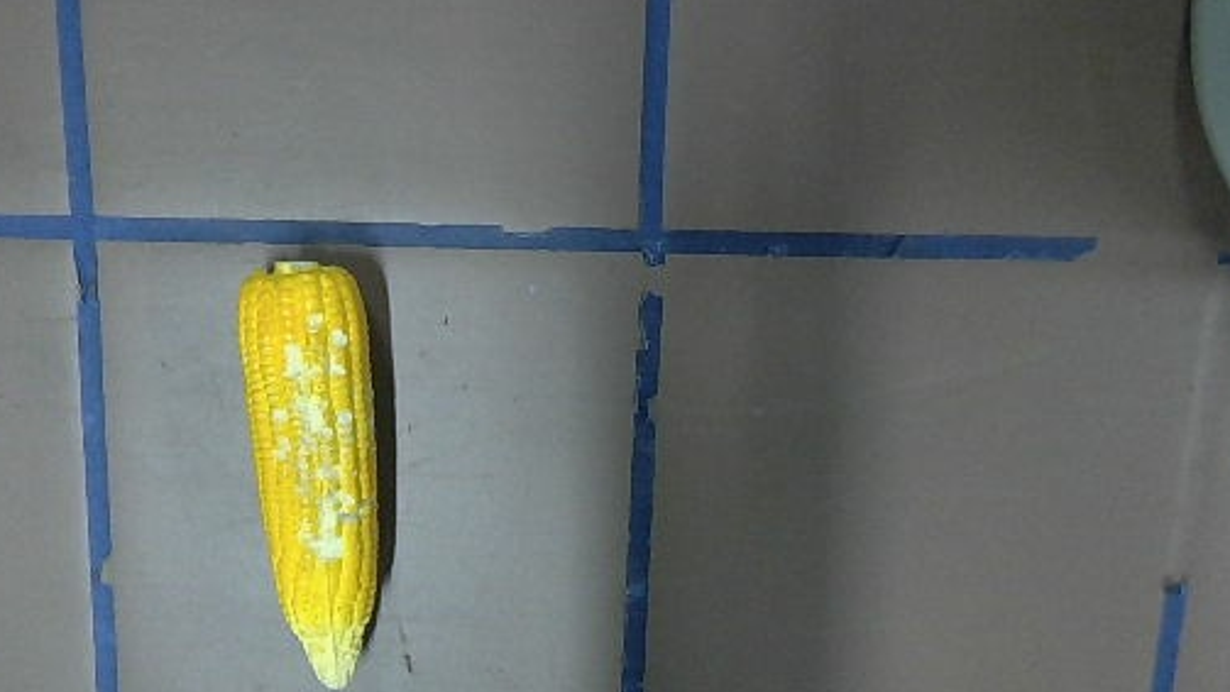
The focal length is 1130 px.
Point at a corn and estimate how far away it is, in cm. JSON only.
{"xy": [304, 319], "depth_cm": 43.6}
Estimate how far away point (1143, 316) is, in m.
0.476
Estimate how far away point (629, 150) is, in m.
0.465
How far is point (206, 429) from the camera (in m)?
0.493
